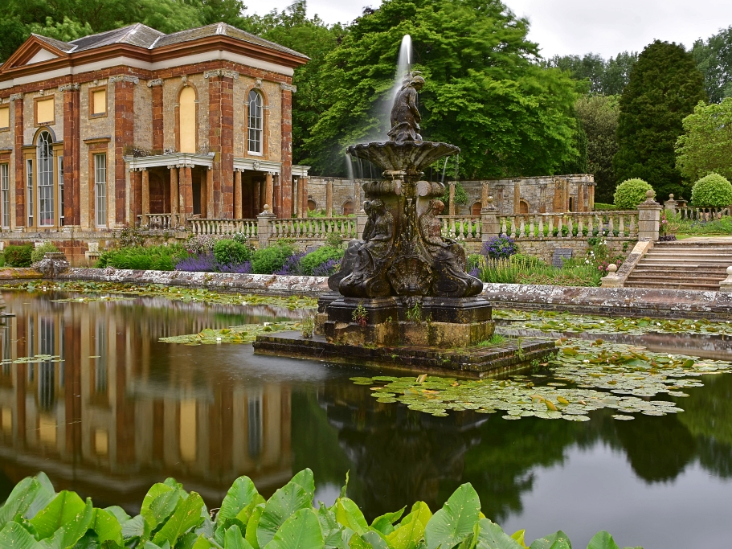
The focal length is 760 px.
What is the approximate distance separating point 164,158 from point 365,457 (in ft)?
90.4

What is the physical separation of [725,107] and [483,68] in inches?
529

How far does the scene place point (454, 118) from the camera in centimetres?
4237

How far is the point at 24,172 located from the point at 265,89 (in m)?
13.4

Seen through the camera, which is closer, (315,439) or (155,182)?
(315,439)

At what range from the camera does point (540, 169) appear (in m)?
45.7

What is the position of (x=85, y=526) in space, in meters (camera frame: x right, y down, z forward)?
(-0.90, 0.80, 2.42)

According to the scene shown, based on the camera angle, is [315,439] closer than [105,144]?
Yes

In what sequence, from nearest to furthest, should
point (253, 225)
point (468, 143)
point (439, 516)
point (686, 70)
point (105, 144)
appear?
point (439, 516), point (253, 225), point (105, 144), point (468, 143), point (686, 70)

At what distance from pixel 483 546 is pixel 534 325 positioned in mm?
11203

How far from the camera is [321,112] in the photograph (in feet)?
159

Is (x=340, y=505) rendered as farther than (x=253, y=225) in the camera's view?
No

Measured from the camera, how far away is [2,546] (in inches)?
87.8

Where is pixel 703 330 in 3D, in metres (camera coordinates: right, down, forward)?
(5.58, 0.93, 12.70)

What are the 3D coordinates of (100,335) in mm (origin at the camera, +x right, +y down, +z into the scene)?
(-4260, 981, 12174)

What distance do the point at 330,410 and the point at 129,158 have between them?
2794 centimetres

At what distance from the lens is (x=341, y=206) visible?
4698cm

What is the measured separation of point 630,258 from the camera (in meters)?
19.9

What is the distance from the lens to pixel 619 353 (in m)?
10.1

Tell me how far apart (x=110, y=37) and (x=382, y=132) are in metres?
14.6

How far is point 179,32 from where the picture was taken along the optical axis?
33.9 meters

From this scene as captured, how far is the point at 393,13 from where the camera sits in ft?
140

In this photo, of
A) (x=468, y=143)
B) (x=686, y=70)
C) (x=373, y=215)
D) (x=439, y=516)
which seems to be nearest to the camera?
(x=439, y=516)
